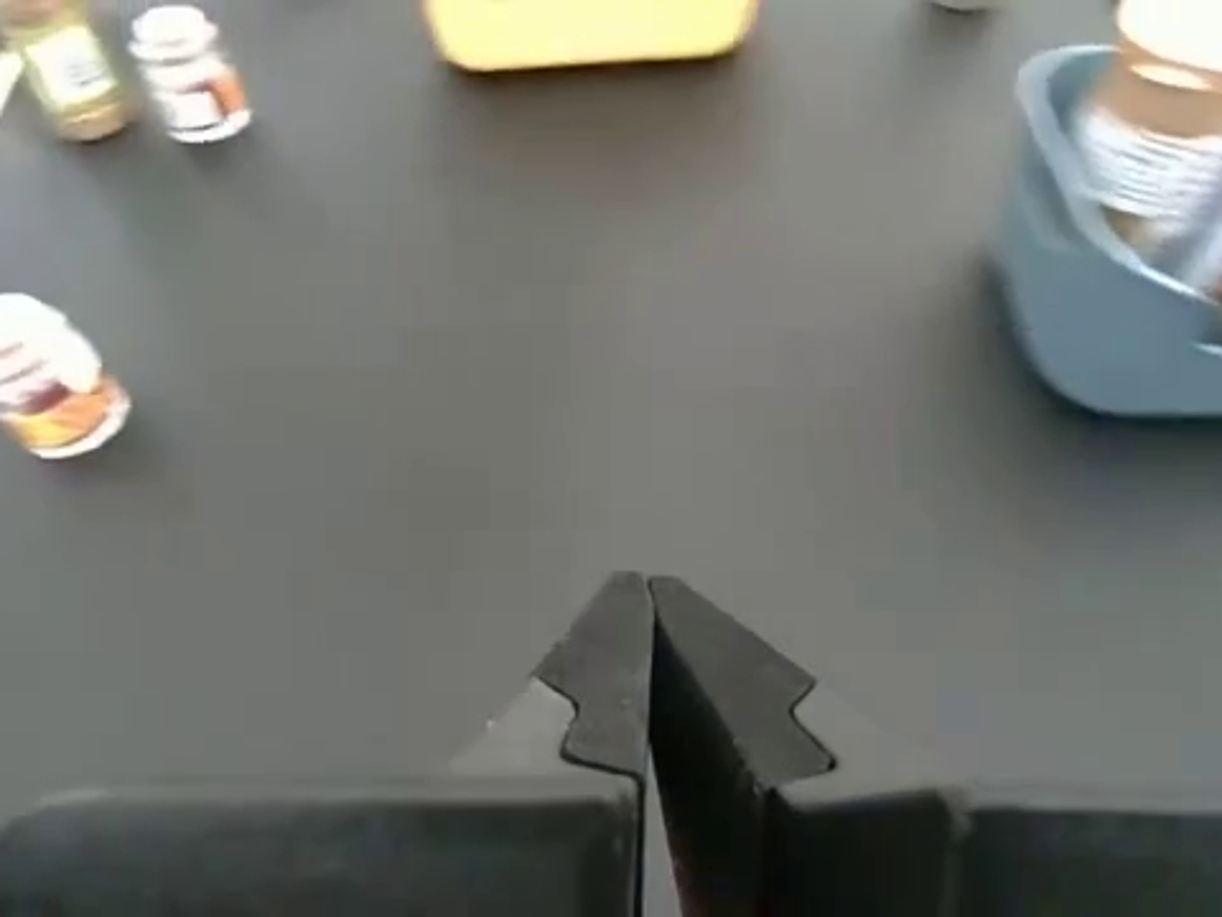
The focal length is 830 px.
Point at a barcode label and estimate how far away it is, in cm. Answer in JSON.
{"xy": [70, 62], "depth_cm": 43.7}
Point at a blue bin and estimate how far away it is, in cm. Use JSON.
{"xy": [1116, 329], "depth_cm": 28.5}
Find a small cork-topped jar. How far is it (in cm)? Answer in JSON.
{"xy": [1218, 59], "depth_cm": 26.4}
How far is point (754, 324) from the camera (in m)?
0.363
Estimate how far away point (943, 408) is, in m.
0.331
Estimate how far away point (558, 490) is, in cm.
31.8
